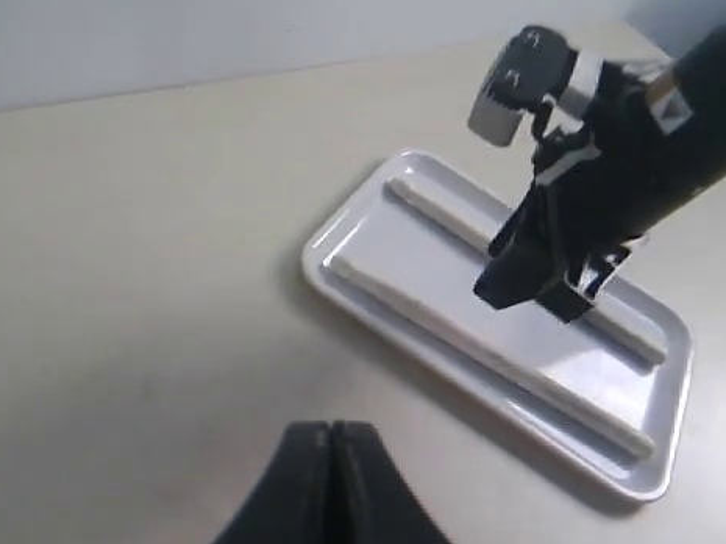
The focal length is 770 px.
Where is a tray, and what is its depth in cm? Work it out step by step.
Location: (386, 236)
Endpoints: (341, 208), (680, 428)
Apparent size = √((680 − 341)² + (428 − 208)²) = 404 px
Physical size ≈ 26.4 cm
Distance from the camera = focal length × physical size / apparent size = 770 × 26.4 / 404 = 50.3 cm
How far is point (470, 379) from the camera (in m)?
0.479
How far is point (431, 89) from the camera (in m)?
0.696
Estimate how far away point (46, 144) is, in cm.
49.3
